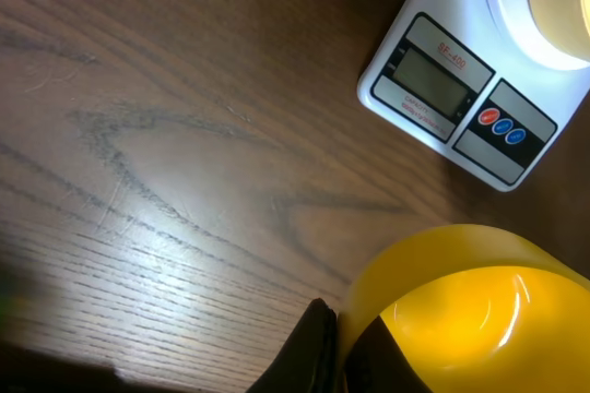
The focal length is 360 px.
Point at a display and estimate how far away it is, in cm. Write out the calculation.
Pixel: (419, 74)
Endpoints: (420, 96), (440, 69)
Size in the image = sqrt((440 - 420)**2 + (96 - 69)**2) = 34 px
Actual size ~ 2.0 cm
Distance = focal length * actual size / size in the image = 360 * 2.0 / 34 = 21.2 cm
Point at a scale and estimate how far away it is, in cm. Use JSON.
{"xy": [469, 81], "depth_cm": 22.7}
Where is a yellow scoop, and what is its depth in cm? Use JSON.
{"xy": [504, 325], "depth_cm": 10.7}
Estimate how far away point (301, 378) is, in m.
0.059
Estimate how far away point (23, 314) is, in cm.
21.4
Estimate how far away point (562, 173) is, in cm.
30.4
